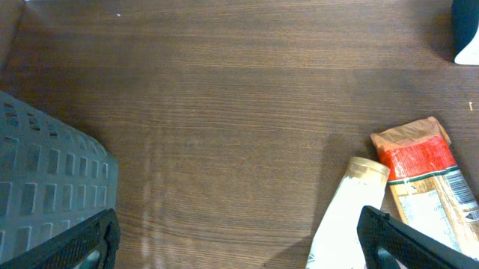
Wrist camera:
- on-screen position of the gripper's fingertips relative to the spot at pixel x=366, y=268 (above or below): Above
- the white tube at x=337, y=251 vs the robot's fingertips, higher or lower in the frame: Lower
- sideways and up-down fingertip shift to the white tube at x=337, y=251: Right by 4.7 inches, then down by 7.4 inches
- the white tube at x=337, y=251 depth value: 11.7 inches
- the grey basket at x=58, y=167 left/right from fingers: Left by 7.2 inches
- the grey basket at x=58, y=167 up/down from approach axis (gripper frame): Down by 2.6 inches
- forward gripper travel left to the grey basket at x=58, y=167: 5.3 inches
